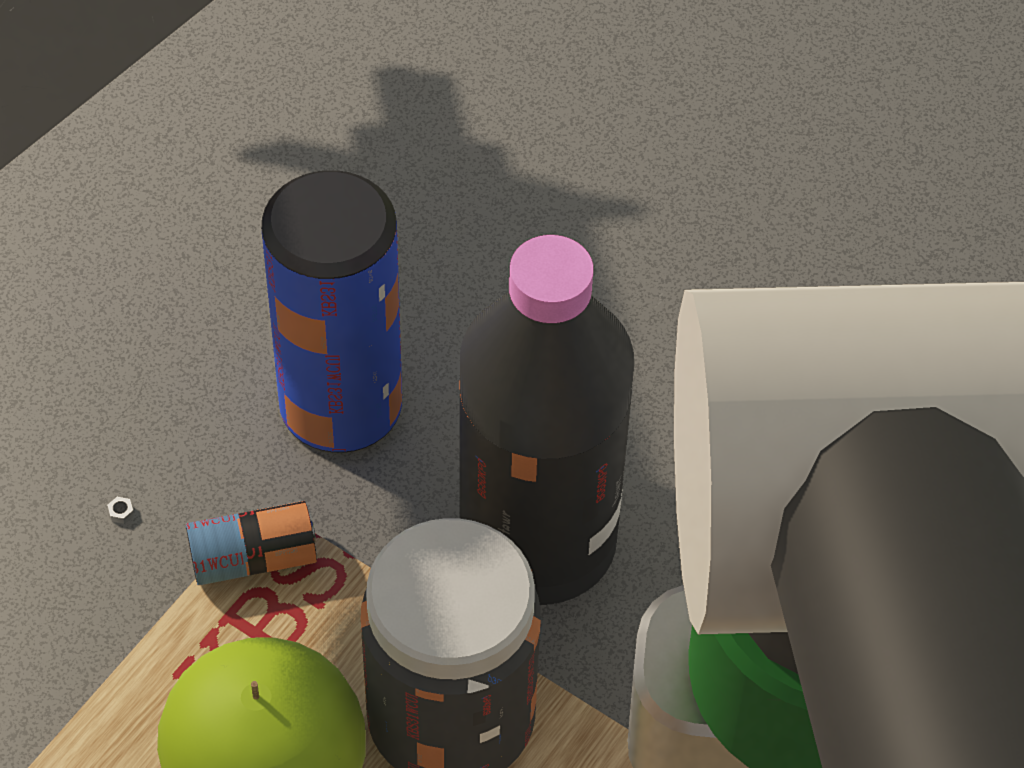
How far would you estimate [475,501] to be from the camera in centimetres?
104.5

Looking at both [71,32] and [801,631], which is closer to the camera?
[801,631]

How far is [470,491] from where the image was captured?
1.045m

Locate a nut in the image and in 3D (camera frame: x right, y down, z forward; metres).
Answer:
[118, 504], at (-0.165, 0.051, 1.109)

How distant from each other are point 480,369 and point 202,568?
16.5 cm

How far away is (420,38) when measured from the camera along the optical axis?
1260 mm

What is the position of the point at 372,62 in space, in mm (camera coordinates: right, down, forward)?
(-66, -153, 1251)

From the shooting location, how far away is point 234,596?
108.6cm

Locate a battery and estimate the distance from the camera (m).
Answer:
[251, 542], 1.072 m

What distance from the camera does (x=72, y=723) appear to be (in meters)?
1.052

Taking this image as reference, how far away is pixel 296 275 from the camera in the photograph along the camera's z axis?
3.353 ft

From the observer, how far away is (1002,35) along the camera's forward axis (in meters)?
1.267

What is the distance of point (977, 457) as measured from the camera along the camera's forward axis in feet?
1.837

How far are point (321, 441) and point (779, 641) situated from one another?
0.493 meters

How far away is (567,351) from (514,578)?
0.086m

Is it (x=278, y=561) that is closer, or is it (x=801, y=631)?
(x=801, y=631)

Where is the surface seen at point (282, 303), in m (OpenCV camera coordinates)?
(-0.091, -0.032, 1.046)

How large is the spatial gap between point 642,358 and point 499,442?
178mm

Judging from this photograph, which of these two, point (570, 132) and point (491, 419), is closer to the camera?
point (491, 419)
